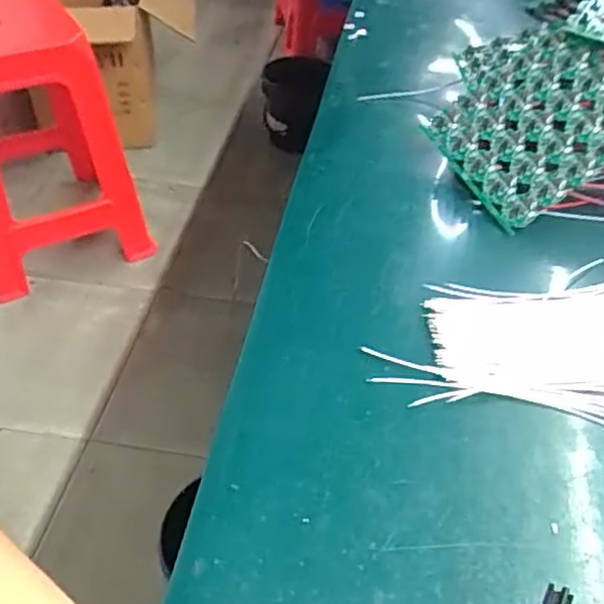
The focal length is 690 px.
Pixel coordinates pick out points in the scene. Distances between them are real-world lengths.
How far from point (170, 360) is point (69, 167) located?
2.200 ft

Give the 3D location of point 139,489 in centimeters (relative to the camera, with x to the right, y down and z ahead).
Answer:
(-26.6, 30.8, 111.0)

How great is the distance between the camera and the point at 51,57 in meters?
1.237

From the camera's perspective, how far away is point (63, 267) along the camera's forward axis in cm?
150.0

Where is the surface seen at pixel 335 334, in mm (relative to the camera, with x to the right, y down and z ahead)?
(19, 18, 383)

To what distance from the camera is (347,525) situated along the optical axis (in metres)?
0.296

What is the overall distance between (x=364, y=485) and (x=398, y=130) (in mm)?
314

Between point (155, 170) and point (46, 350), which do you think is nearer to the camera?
point (46, 350)

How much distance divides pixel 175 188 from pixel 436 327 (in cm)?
146.2

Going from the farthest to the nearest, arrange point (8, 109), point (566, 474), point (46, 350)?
point (8, 109) > point (46, 350) > point (566, 474)

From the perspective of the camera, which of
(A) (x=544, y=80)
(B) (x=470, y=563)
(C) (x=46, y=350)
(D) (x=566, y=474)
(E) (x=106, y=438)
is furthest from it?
(C) (x=46, y=350)

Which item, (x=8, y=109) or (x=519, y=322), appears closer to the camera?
(x=519, y=322)

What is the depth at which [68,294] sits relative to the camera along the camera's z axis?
1.464 metres

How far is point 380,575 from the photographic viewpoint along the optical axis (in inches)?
11.07

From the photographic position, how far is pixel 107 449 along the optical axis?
45.80 inches

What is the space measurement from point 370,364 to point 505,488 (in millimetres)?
96

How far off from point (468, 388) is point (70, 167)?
5.006 feet

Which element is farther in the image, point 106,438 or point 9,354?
point 9,354

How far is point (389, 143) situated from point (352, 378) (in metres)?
0.231

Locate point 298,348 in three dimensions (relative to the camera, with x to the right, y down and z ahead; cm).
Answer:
(-0.2, 2.6, 37.7)

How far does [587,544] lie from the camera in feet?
0.969

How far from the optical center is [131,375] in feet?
4.215

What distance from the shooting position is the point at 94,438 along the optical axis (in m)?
1.175
